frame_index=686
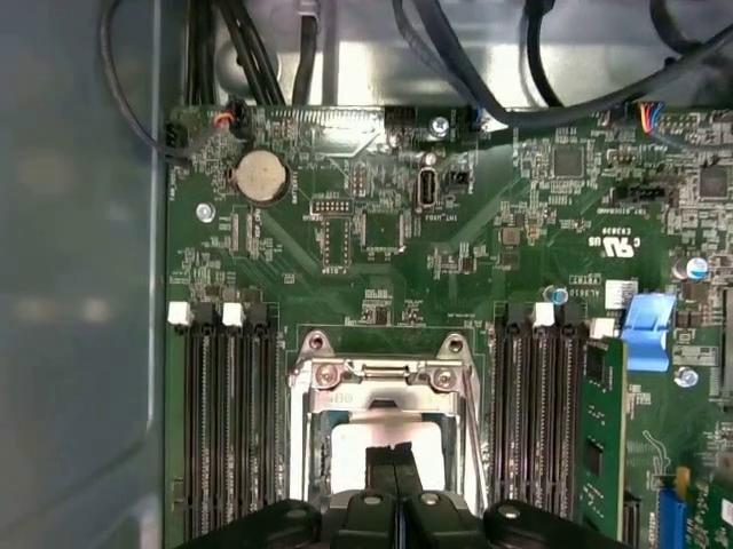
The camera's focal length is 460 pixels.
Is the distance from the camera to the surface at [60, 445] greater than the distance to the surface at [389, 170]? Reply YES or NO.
NO.

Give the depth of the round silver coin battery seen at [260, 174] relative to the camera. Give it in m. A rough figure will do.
0.18

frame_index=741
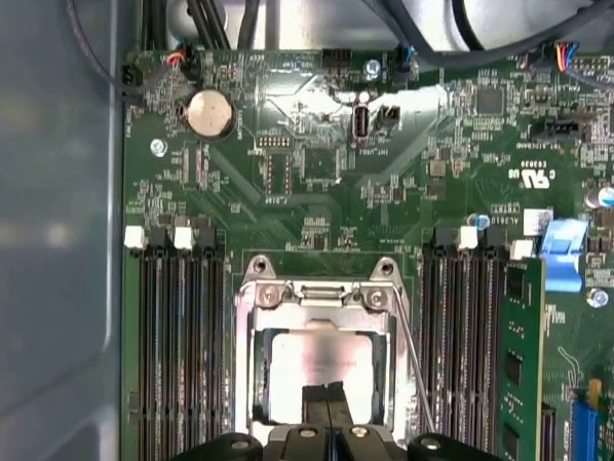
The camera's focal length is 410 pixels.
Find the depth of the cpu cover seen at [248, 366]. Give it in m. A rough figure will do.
0.18

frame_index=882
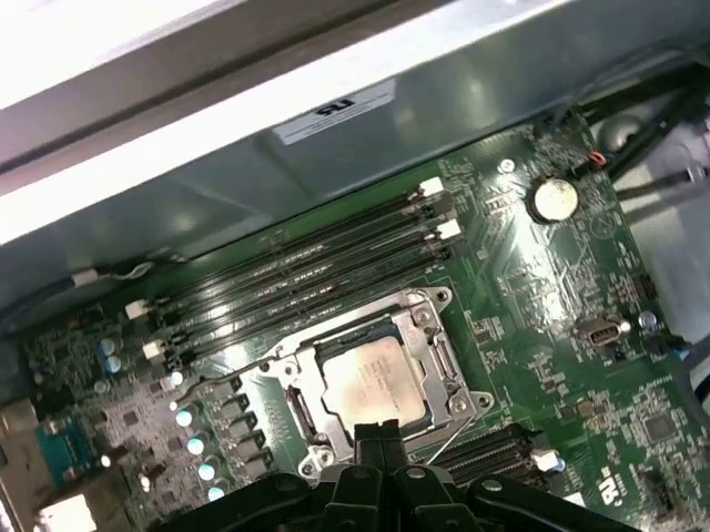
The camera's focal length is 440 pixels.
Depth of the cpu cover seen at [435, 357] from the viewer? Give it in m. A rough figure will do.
0.21

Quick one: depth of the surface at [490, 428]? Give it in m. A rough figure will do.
0.22

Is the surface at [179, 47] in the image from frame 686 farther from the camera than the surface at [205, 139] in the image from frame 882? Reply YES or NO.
YES.

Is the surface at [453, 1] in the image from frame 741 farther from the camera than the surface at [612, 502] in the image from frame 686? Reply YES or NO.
YES.

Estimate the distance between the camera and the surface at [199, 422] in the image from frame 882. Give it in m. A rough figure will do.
0.22

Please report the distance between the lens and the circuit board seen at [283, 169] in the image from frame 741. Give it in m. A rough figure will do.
0.18

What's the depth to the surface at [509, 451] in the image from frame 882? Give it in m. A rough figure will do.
0.21

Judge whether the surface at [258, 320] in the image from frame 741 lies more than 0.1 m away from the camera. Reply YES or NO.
YES.

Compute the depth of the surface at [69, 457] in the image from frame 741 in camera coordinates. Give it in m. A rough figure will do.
0.15

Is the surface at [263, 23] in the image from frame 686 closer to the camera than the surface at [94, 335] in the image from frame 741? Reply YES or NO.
NO.

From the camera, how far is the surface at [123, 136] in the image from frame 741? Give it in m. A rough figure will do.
0.18

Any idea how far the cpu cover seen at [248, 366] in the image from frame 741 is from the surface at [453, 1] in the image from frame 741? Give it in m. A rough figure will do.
0.19

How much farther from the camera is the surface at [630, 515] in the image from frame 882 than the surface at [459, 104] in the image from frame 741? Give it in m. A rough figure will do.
0.03

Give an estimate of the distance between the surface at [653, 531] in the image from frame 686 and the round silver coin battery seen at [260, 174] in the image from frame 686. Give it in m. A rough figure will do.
0.21

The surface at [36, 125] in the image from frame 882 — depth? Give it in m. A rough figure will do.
0.07

